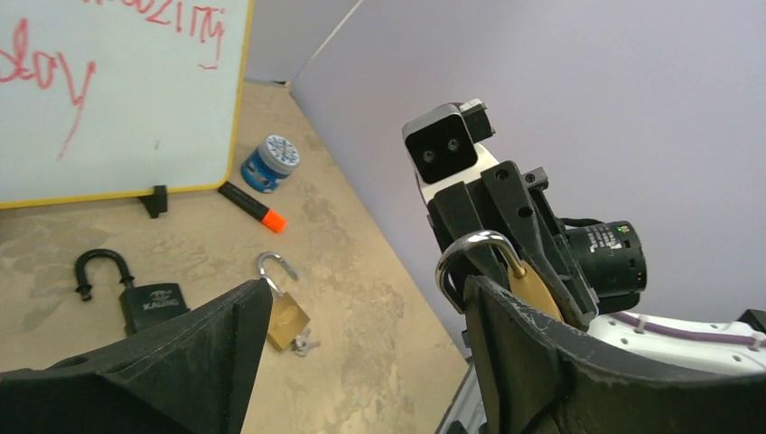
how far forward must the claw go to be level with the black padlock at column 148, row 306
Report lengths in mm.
104mm

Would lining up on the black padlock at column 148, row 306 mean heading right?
No

